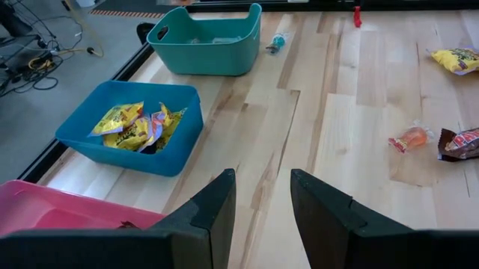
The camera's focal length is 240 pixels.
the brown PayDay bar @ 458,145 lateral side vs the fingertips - Right.
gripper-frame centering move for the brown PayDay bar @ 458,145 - Right: 24.0 centimetres and down: 4.9 centimetres.
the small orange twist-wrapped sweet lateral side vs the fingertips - Right.
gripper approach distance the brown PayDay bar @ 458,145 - 16.2 centimetres.
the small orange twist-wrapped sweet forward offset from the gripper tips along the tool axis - 20.0 centimetres.
